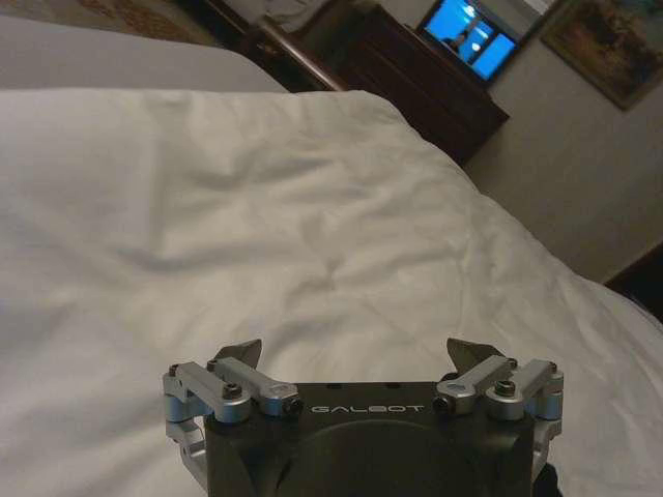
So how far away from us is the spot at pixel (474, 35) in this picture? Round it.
Roughly 291 centimetres from the viewpoint.

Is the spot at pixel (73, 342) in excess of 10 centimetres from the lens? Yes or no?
Yes.

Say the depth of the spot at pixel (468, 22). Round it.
It's roughly 289 centimetres from the lens.

